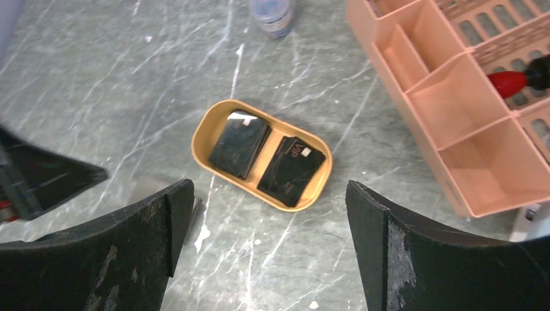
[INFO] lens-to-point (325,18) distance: 17.2 inches
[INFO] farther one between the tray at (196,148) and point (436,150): the tray at (196,148)
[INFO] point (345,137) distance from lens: 15.4 inches
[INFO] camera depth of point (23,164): 9.7 inches
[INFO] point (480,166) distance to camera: 13.7 inches
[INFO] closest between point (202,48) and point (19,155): point (19,155)
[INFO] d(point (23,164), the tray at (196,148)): 7.2 inches
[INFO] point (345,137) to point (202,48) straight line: 11.1 inches
